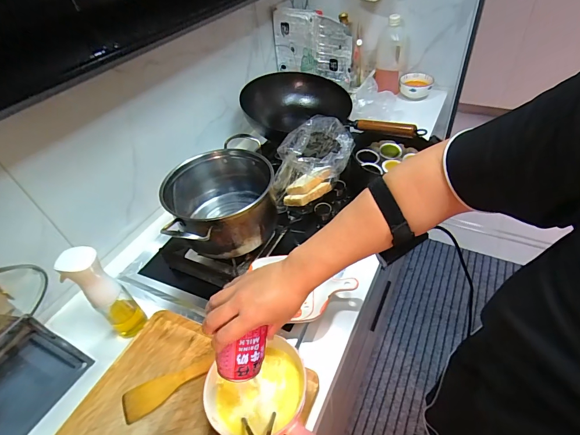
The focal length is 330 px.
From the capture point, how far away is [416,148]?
938 millimetres

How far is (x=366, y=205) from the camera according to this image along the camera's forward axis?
1.241ft

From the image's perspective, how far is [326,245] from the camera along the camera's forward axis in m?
0.390

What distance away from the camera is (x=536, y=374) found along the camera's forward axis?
24.1 centimetres

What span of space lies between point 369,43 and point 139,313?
1.248 metres

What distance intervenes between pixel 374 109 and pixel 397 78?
1.185 ft

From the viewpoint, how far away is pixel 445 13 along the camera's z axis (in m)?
1.185

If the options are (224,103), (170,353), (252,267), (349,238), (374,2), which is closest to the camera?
(349,238)

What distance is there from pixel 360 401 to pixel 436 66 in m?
1.372

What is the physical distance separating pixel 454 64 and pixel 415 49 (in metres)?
0.217

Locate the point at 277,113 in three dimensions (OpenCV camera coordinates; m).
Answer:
(-0.036, -0.337, 1.091)

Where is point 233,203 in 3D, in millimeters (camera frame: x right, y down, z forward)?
(-136, -33, 836)

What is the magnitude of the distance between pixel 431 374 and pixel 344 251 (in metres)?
1.216

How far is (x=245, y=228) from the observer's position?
2.211ft

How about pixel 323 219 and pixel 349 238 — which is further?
pixel 323 219

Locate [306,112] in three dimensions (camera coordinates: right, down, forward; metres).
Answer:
(0.057, -0.348, 1.105)

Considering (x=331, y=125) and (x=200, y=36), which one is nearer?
(x=331, y=125)

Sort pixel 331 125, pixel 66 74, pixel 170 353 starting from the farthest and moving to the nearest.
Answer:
pixel 331 125 > pixel 170 353 > pixel 66 74

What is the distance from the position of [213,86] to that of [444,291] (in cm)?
134.3

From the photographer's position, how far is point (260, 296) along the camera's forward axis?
0.395 m

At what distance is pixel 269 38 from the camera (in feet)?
3.819

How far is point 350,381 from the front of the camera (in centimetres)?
130.6

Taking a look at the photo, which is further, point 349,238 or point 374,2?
point 374,2
